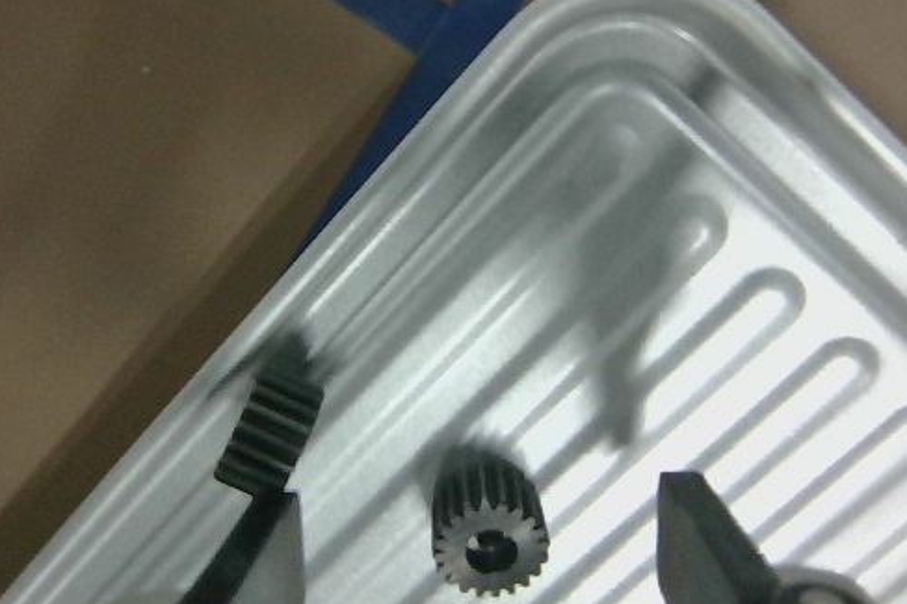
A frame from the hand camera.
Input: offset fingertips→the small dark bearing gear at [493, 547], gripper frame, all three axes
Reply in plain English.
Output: Expressed in the hand's own frame, the displacement to the small dark bearing gear at [493, 547] is 0.004 metres to the right, 0.007 metres down and 0.001 metres forward.
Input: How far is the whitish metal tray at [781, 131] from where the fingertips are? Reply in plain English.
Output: Straight-line range from the fingertips to the whitish metal tray at [781, 131]: 0.088 metres.
